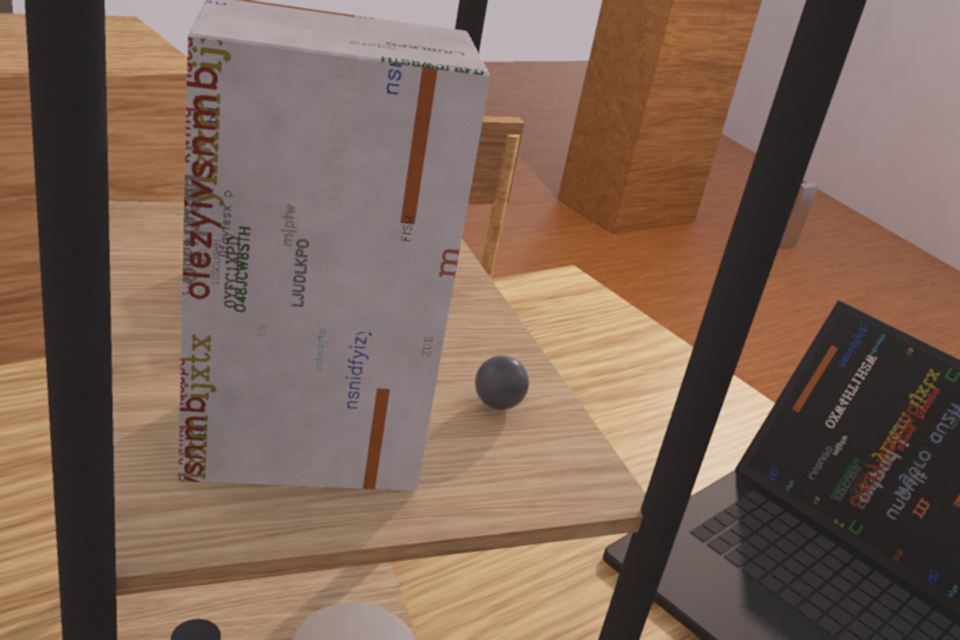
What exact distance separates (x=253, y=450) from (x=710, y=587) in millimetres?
565

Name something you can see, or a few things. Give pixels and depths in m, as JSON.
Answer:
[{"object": "box", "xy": [319, 241], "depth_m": 0.323}]

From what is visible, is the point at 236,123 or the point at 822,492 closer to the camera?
the point at 236,123

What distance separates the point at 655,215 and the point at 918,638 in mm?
3078

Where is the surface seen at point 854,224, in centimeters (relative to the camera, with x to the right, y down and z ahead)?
(169.0, -43.1, 427.9)

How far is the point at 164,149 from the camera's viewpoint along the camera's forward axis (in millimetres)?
1706

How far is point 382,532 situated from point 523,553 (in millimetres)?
492

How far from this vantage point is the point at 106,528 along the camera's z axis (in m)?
0.300

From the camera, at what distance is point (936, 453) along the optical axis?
0.877 m

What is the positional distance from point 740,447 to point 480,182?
0.990m

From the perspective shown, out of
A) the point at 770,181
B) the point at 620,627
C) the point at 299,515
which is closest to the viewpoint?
the point at 770,181

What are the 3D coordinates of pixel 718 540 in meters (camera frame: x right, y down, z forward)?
(0.219, 0.203, 0.871)

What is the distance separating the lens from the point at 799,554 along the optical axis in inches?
34.39

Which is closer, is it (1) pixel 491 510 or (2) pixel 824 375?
(1) pixel 491 510

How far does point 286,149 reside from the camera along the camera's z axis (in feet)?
1.003

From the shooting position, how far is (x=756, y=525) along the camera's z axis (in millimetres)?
900

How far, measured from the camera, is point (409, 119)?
0.306 metres

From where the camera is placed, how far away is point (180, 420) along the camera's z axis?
352mm
